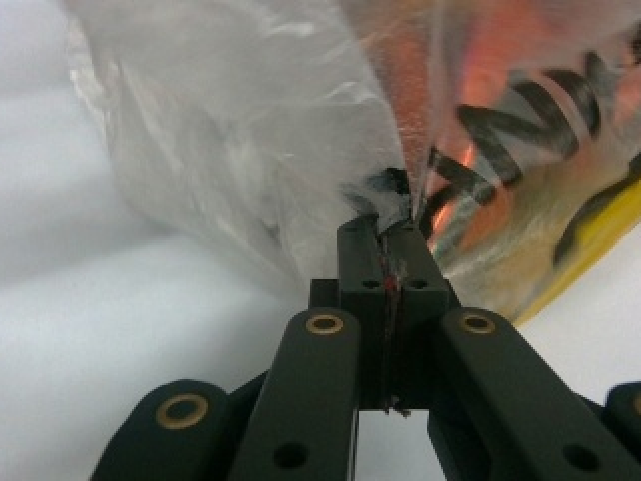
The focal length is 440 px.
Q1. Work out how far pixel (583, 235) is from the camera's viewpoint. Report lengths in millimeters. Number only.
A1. 136

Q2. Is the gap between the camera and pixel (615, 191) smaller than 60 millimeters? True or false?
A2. False.

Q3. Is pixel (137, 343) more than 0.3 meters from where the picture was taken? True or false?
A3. False.

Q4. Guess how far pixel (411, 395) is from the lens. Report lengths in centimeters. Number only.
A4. 8.3

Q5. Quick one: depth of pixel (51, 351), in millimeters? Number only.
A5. 137

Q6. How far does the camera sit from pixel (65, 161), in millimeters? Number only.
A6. 180

